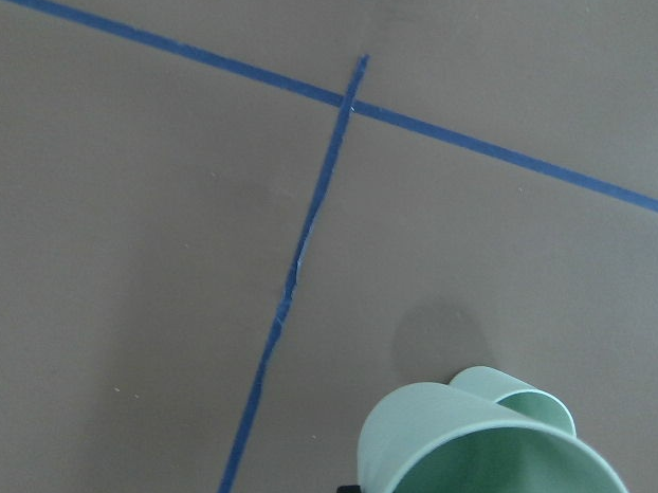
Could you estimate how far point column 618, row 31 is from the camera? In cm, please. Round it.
40 cm

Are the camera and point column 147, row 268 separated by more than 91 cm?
nope

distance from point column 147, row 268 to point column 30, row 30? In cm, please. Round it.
19 cm

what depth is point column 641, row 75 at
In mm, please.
399 mm

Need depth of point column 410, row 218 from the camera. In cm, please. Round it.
39 cm

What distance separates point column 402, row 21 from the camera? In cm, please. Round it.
38 cm

